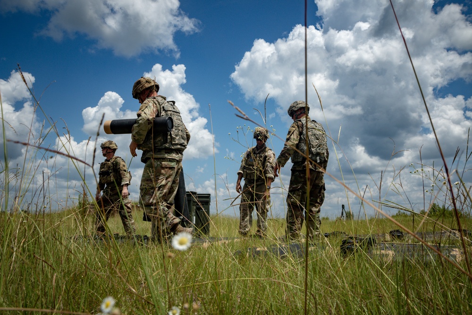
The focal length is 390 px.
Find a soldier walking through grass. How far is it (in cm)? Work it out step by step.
Pixel: (159, 158)
Edges: (150, 79), (166, 236)
Size in the image = √((166 - 150)² + (236 - 79)²) = 158 px
True size ≈ 174.1 cm
Depth = focal length · true size / size in the image = 390 · 174.1 / 158 = 429.7 cm
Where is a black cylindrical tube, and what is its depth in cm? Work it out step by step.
Pixel: (129, 123)
Edges: (103, 127), (173, 123)
Size in the image = √((173 - 103)² + (127 - 123)²) = 70 px
True size ≈ 78.1 cm
Depth = focal length · true size / size in the image = 390 · 78.1 / 70 = 435.1 cm
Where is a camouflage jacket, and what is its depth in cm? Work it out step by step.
Pixel: (156, 139)
Edges: (148, 97), (169, 157)
Size in the image = √((169 - 148)² + (157 - 97)²) = 64 px
True size ≈ 70.5 cm
Depth = focal length · true size / size in the image = 390 · 70.5 / 64 = 429.6 cm
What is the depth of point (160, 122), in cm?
412.0
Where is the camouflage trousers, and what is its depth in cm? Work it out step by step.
Pixel: (160, 195)
Edges: (159, 240), (161, 158)
Size in the image = √((161 - 159)² + (240 - 158)²) = 82 px
True size ≈ 89.5 cm
Depth = focal length · true size / size in the image = 390 · 89.5 / 82 = 425.7 cm
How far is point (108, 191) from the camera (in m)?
5.675
